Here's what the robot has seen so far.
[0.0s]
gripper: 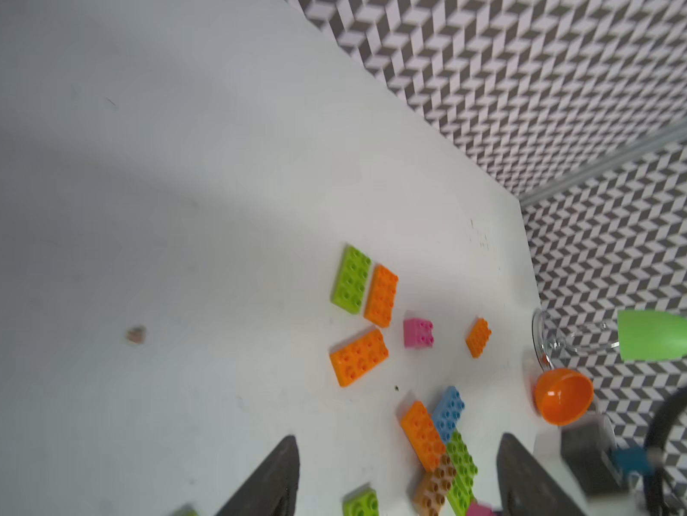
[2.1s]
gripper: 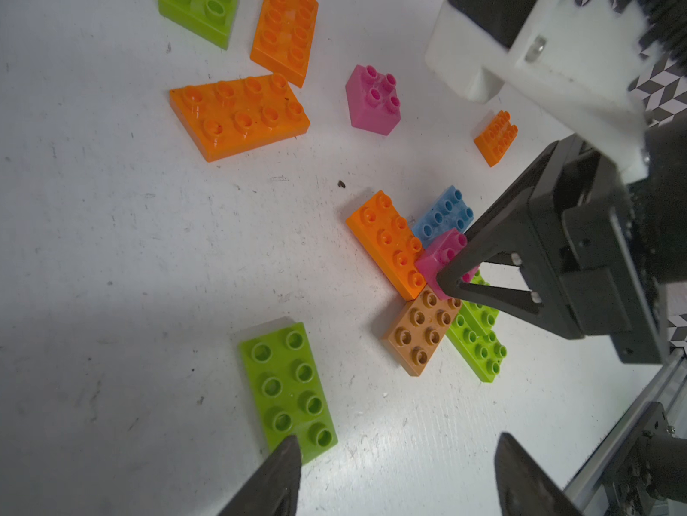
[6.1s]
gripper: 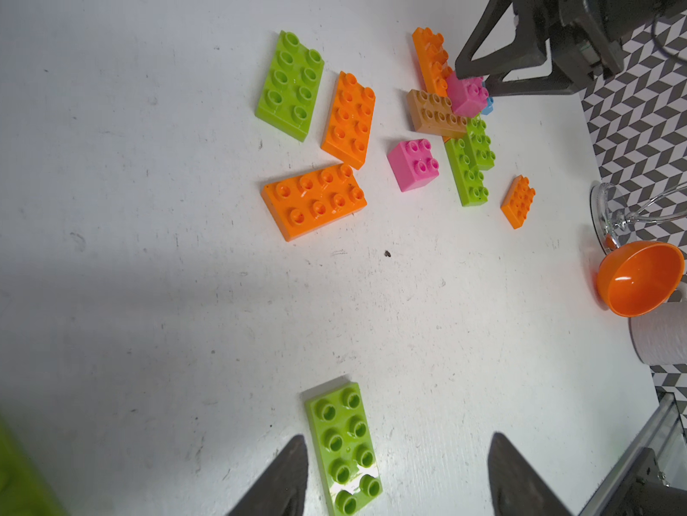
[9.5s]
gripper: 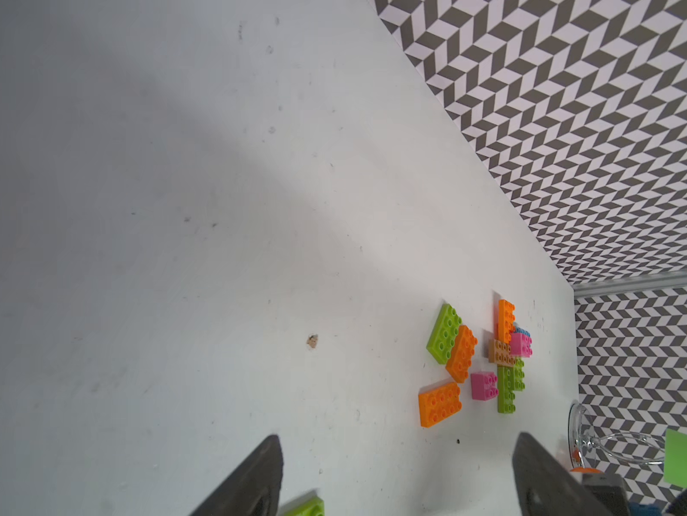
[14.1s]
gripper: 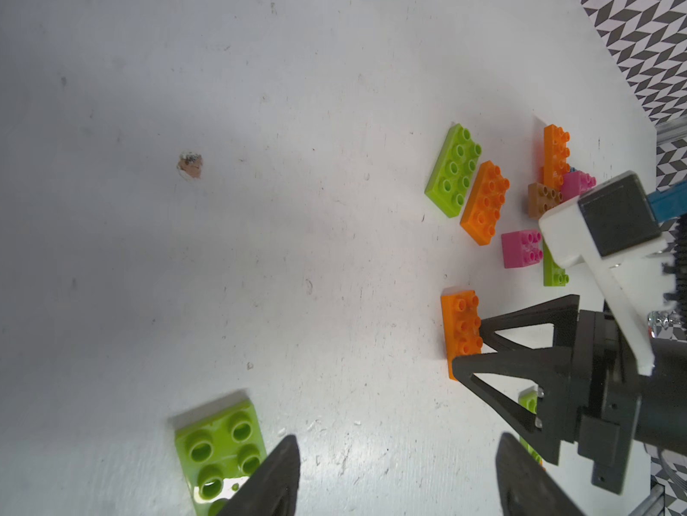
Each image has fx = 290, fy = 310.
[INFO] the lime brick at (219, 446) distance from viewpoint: 5.5 in
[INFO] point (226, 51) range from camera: 6.4 in
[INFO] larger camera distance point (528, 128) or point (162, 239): Point (528, 128)
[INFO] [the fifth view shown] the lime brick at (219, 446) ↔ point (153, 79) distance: 6.3 in
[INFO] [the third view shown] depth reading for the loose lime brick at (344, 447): 6.5 in
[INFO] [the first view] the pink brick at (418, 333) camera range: 13.2 in
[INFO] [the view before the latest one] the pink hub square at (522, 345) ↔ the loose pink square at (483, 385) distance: 4.0 in
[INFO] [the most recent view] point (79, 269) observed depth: 5.2 in
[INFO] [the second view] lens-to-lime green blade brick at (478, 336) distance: 8.1 in
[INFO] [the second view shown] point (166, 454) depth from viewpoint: 5.1 in
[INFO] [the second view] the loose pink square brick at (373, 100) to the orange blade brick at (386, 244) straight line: 3.7 in
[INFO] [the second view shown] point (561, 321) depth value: 4.5 in
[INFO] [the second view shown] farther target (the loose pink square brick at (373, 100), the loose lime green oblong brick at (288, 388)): The loose pink square brick
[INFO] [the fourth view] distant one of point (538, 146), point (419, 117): Point (538, 146)
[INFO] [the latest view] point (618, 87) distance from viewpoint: 17.1 in
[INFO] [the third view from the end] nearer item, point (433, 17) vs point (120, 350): Point (120, 350)
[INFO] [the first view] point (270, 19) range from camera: 14.2 in
